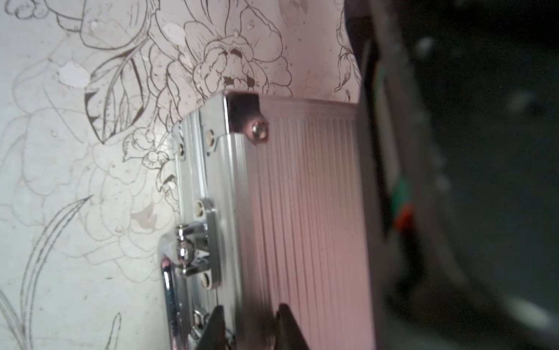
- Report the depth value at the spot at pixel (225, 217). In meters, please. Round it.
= 0.08
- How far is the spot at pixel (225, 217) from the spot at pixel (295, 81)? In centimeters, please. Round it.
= 14
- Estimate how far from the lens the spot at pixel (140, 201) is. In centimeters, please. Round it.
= 12
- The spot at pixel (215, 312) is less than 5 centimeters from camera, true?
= No
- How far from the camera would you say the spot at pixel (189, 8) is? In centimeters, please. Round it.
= 15
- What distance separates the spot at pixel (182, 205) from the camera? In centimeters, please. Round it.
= 12
